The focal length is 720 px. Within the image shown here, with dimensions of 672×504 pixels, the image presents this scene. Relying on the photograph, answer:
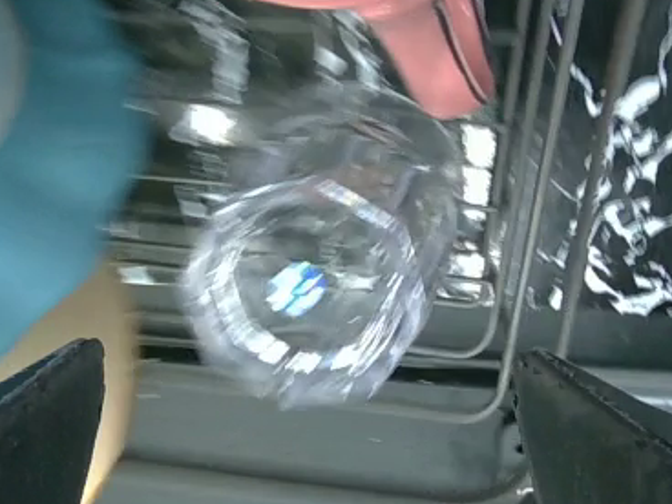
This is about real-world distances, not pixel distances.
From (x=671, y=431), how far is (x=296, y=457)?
282 millimetres

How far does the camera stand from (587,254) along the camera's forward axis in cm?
29.1

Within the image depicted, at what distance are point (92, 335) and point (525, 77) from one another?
0.181 meters

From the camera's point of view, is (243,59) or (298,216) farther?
(243,59)

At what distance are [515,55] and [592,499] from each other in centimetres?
19.3

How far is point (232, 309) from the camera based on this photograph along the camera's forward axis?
198 mm

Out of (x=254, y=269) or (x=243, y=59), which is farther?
(x=243, y=59)

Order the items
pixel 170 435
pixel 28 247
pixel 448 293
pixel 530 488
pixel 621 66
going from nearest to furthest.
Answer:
pixel 28 247 → pixel 621 66 → pixel 448 293 → pixel 530 488 → pixel 170 435

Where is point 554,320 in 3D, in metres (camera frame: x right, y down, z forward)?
(0.093, 0.029, 0.306)

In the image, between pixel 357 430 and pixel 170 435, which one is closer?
pixel 357 430

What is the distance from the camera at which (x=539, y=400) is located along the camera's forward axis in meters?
0.136

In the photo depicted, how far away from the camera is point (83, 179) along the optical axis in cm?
19.8

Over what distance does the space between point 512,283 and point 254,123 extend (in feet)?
0.414

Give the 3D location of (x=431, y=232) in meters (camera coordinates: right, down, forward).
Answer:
(0.028, -0.005, 0.209)

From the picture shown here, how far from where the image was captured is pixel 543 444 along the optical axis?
13.3 cm

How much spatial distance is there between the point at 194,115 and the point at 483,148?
0.388 ft

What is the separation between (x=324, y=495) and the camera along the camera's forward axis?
1.188ft

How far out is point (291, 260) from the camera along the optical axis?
0.643 feet

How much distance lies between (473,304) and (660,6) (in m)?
0.133

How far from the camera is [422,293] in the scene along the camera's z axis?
0.657 feet

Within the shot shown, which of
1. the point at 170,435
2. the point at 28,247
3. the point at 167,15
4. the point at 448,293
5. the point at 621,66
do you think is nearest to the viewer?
the point at 28,247

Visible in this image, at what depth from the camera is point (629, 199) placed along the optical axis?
0.279m

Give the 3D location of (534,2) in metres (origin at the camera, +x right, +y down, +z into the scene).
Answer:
(0.070, -0.088, 0.258)
